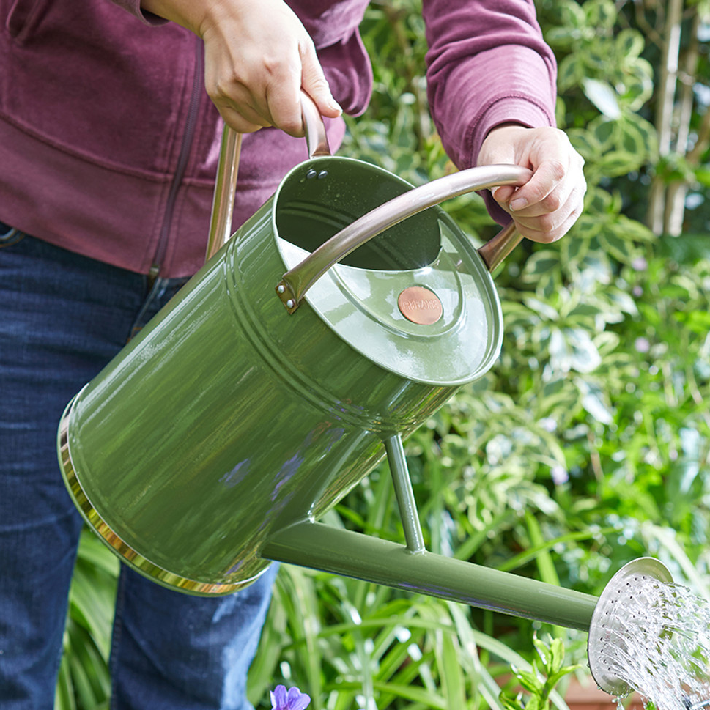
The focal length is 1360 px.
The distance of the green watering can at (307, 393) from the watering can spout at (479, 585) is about 18 cm.
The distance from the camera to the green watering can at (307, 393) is 95 cm.
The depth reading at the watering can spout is 95 cm.
